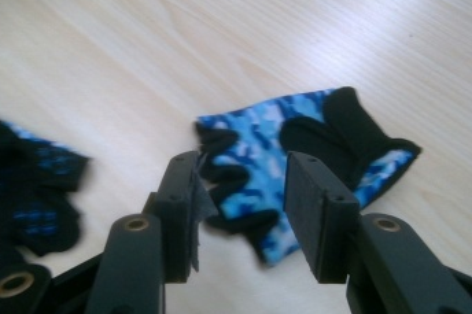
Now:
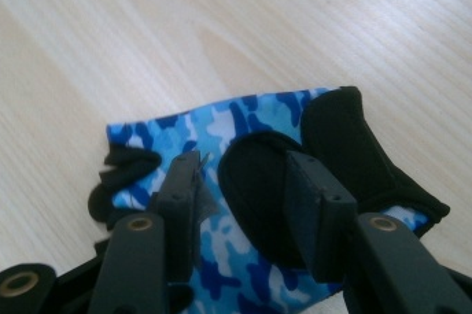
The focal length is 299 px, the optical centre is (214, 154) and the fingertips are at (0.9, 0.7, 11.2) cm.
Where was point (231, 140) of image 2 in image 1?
[282, 122]
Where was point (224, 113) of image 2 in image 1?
[273, 106]
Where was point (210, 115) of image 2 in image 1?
[264, 108]
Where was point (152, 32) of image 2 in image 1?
[208, 62]
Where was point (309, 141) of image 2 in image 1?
[329, 121]
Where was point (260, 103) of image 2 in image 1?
[294, 99]
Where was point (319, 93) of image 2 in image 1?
[330, 92]
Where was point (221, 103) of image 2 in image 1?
[270, 100]
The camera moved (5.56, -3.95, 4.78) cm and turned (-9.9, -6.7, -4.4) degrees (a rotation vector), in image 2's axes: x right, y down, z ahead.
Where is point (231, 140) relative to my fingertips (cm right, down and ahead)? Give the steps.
In image 1: (282, 122)
Lens distortion: small
With the camera's turn undone = (282, 122) rotated by (9.9, 6.7, 4.4) degrees = (328, 73)
Shift in x = 328 - 231 = 97 px
Pixels from centre = 328 - 214 = 114 px
Depth = (focal length · move right - pixels from centre · move ahead) / shift = (299 · 5.56 - 114 · 4.78) / 97 = (1662.44 - 544.92) / 97 = 1117.52 / 97 = 11.5 cm
Right of the camera = (x - centre x) · depth / focal length = (231 - 214) · 11.5 / 299 = 0.7 cm
Down from the camera = (y - centre y) · depth / focal length = (140 - 154) · 11.5 / 299 = -0.5 cm
Offset = (right, down, depth) - fingertips = (0.7, -0.5, 11.5) - (0.9, 0.7, 11.2) = (-0.2, -1.2, 0.3) cm
Between the fingers? maybe
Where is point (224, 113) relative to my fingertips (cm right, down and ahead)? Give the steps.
In image 1: (273, 106)
Lens distortion: small
With the camera's turn undone = (273, 106) rotated by (9.9, 6.7, 4.4) degrees = (320, 55)
Shift in x = 320 - 224 = 96 px
Pixels from centre = 320 - 214 = 106 px
Depth = (focal length · move right - pixels from centre · move ahead) / shift = (299 · 5.56 - 106 · 4.78) / 96 = (1662.44 - 506.68) / 96 = 1155.76 / 96 = 12.0 cm
Right of the camera = (x - centre x) · depth / focal length = (224 - 214) · 12.0 / 299 = 0.4 cm
Down from the camera = (y - centre y) · depth / focal length = (113 - 154) · 12.0 / 299 = -1.6 cm
Offset = (right, down, depth) - fingertips = (0.4, -1.6, 12.0) - (0.9, 0.7, 11.2) = (-0.5, -2.3, 0.8) cm
Between the fingers? no
